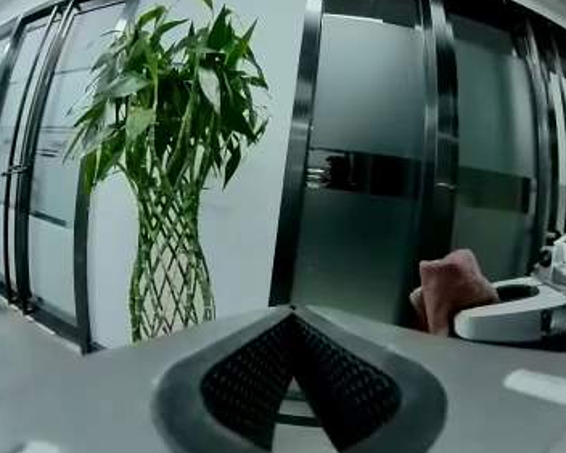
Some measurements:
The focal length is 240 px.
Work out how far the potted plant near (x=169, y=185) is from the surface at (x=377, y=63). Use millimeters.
1106 mm

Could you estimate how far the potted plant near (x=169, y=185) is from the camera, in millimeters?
667 mm

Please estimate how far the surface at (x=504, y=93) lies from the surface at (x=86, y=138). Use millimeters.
1877 mm

